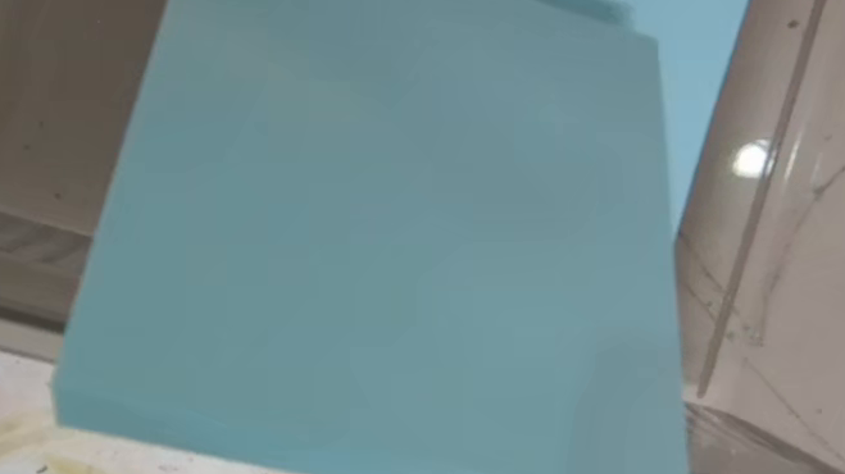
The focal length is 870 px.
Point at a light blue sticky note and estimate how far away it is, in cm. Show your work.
Position in the image: (378, 297)
Opposite edges: (120, 158), (673, 272)
Apparent size = sqrt((673 - 120)**2 + (272 - 158)**2) = 565 px
Physical size ~ 7.5 cm
Depth = focal length * physical size / apparent size = 870 * 7.5 / 565 = 11.5 cm
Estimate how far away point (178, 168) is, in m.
0.109
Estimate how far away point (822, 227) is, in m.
0.201
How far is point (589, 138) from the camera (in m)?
0.128
